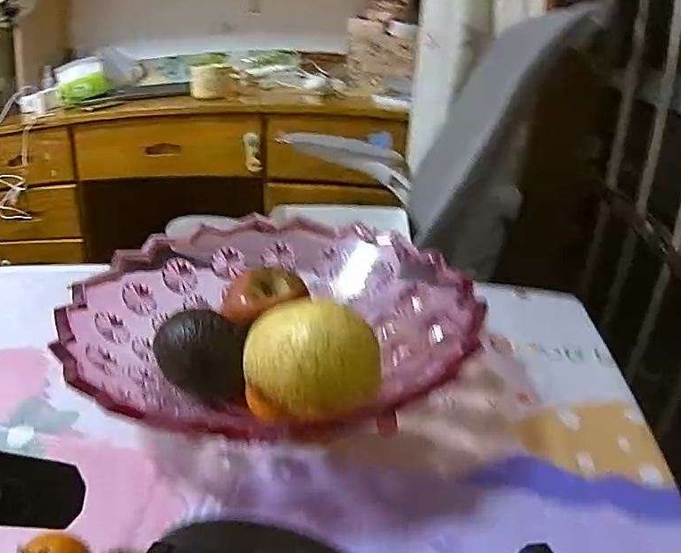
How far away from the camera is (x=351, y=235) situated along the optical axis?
45.3cm

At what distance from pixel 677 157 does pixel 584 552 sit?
1.672ft

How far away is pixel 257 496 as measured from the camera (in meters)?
0.278

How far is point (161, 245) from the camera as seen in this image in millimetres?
425

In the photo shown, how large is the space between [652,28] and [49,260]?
145.0 cm

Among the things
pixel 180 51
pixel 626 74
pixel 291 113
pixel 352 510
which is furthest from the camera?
pixel 180 51

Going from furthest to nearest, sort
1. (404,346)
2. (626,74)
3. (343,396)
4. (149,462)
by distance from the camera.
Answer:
(626,74) → (404,346) → (149,462) → (343,396)

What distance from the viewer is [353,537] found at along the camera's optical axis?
0.255 metres

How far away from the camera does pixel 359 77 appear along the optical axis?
4.881 feet

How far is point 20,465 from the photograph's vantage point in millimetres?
114

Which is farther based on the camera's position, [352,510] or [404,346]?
[404,346]

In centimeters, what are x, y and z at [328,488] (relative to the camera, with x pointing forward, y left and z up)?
(28.6, 0.7, -11.6)

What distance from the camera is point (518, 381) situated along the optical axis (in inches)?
15.25

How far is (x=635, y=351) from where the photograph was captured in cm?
60.8

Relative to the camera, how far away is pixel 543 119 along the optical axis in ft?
2.622

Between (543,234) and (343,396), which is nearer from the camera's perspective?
(343,396)

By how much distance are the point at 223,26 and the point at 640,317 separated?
4.876ft

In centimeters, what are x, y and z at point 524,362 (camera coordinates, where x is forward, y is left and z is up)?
(41.0, -14.5, -6.4)

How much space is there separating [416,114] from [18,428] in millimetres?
905

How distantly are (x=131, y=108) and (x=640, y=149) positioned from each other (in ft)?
3.523

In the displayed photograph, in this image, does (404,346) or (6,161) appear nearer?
(404,346)

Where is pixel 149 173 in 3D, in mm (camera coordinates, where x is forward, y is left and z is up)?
(1248, 451, 263)

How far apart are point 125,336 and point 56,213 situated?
3.736 feet
